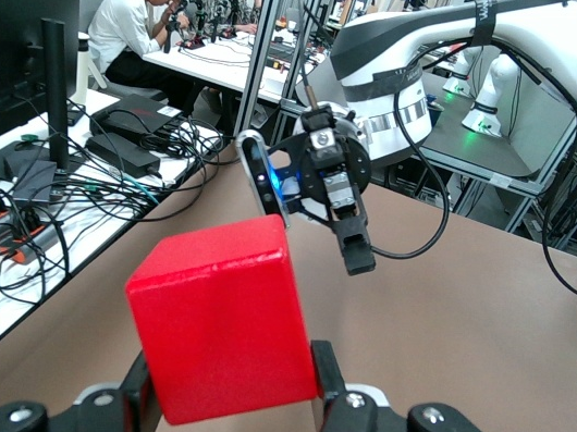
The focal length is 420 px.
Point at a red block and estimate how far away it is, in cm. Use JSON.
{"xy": [212, 296], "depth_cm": 12.1}
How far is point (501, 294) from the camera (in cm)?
100.9
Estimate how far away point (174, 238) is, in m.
0.161
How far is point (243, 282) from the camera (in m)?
0.121
